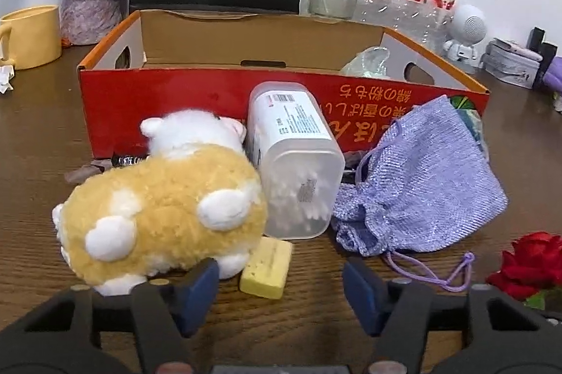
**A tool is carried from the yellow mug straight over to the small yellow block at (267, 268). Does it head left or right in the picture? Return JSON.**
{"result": "right"}

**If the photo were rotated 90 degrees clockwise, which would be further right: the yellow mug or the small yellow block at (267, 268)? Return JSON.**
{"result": "the yellow mug"}

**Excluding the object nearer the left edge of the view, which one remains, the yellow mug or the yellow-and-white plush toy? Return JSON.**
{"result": "the yellow-and-white plush toy"}

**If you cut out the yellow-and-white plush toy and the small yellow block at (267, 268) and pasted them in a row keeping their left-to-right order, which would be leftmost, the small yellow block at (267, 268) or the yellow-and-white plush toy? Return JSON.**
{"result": "the yellow-and-white plush toy"}

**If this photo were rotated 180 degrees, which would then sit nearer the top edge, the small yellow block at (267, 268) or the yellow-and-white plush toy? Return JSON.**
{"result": "the small yellow block"}

